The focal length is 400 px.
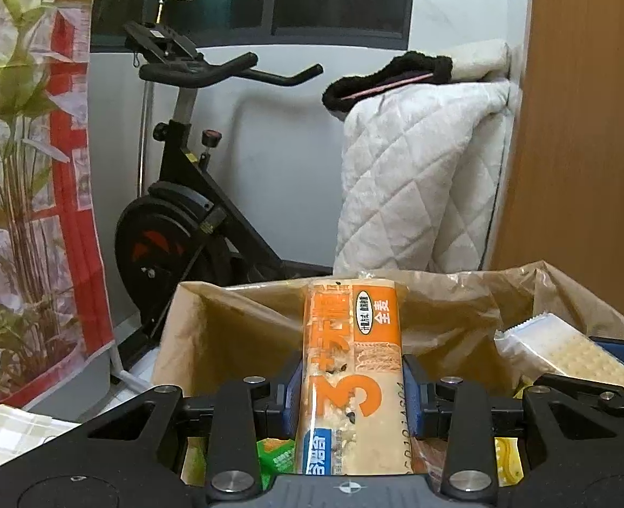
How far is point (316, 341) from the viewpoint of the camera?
0.143 m

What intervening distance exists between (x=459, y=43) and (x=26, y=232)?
3.720ft

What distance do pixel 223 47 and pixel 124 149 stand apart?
490mm

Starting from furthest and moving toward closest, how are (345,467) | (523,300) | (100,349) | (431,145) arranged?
1. (100,349)
2. (431,145)
3. (523,300)
4. (345,467)

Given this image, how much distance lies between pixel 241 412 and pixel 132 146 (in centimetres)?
145.0

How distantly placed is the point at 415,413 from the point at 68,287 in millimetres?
947

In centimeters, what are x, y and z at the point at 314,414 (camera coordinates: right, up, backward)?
(0.0, -5.1, -12.2)

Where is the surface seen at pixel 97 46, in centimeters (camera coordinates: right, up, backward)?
(-75.0, 70.6, -110.9)

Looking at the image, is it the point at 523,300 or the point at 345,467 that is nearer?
the point at 345,467

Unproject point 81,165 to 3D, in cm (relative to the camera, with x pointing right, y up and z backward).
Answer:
(-53.3, 20.4, -80.6)

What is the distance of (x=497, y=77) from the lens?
0.685 metres

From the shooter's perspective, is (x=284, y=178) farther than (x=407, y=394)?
Yes

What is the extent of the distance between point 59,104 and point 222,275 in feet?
2.074

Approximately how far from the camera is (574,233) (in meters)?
0.475

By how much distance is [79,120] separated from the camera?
2.511 ft

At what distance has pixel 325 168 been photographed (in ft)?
3.894

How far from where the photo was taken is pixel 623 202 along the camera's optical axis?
428mm

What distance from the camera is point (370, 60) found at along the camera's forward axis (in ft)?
3.376

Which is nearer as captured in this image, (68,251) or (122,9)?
(68,251)

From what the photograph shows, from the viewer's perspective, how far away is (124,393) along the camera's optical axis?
1077 mm

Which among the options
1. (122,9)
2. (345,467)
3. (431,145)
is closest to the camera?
(345,467)

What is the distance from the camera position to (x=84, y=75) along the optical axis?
738 millimetres

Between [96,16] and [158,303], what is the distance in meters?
1.040
